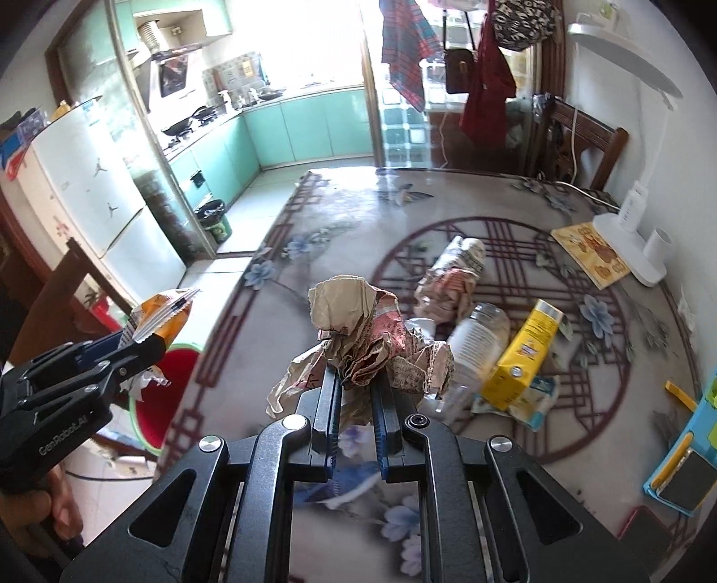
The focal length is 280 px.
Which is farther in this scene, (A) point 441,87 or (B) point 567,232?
(A) point 441,87

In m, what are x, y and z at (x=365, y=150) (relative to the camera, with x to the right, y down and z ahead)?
(0.120, -1.400, 2.423)

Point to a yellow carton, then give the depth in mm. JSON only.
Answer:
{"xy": [524, 359], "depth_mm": 222}

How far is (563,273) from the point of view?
14.42 inches

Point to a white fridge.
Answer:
(80,179)

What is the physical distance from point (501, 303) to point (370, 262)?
215 millimetres

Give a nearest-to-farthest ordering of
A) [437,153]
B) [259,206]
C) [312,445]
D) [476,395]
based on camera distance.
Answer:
[312,445]
[476,395]
[437,153]
[259,206]

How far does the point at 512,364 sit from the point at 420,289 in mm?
176

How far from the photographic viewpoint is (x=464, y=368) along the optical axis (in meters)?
0.253

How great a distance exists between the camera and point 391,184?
0.599 m

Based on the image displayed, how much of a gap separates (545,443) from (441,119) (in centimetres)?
113.2

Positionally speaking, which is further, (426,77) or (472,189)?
(426,77)

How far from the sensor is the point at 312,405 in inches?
3.56

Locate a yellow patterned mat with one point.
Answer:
[591, 255]

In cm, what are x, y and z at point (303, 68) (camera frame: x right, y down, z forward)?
(-53.0, -236.6, 213.4)

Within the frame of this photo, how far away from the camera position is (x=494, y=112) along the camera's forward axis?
758 millimetres

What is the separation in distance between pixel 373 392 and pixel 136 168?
2.055 metres

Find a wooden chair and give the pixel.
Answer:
(578, 139)

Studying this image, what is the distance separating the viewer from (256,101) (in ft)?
7.220

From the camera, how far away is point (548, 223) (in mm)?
450

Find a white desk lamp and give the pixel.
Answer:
(628,237)

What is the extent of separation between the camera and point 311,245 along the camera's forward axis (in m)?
0.493
